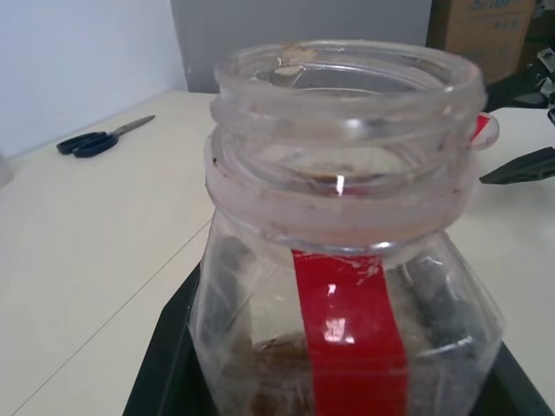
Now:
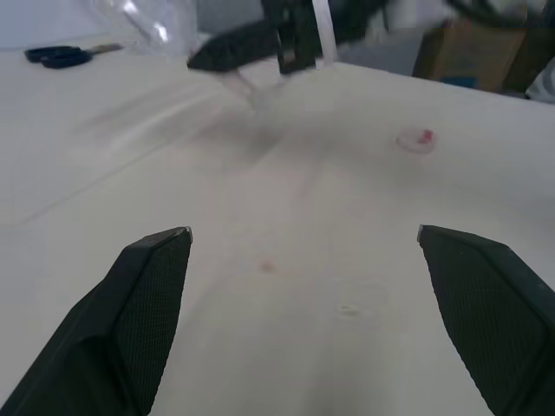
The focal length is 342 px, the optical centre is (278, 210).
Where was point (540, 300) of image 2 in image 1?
on the gripper
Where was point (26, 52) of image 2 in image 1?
[58, 146]
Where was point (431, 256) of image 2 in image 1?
on the gripper
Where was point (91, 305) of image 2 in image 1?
on the gripper
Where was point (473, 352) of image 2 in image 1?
on the gripper
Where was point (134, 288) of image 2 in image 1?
on the gripper
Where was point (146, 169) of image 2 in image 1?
[195, 257]
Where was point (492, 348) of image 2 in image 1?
on the gripper
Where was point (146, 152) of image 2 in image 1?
[191, 237]
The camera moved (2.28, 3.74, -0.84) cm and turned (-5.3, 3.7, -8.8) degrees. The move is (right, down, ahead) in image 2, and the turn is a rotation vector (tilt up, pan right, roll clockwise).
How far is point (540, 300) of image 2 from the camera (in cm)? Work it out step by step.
Same point in image 1: it moves with the camera, so can't triangulate
Depth by eye ~ 6.1 cm
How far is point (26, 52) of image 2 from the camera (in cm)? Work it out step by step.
Same point in image 1: (58, 146)
Lens distortion: too large to triangulate
Depth by eye ~ 52.4 cm
